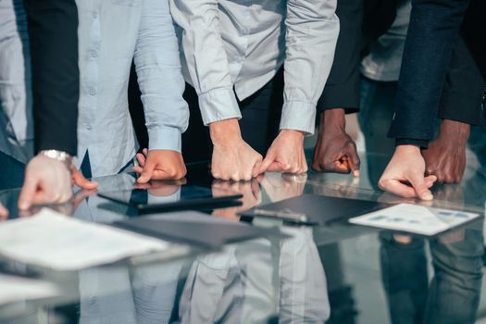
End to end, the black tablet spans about 0.25 meters.
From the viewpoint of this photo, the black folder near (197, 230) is 1.66 meters away.
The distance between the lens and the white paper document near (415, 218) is 1.81 meters.
